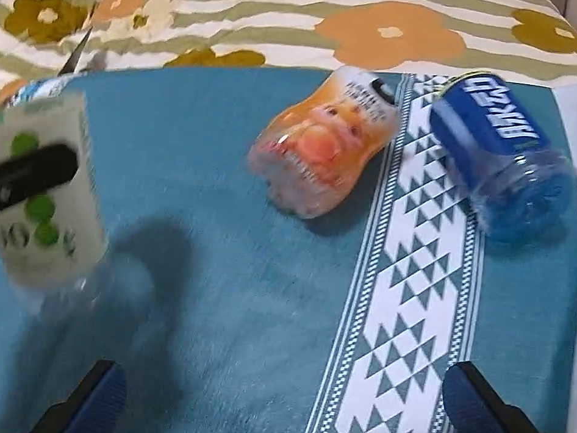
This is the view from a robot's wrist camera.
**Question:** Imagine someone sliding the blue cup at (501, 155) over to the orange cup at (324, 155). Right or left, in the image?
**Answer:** Left

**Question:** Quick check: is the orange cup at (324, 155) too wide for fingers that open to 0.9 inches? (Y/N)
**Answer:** Y

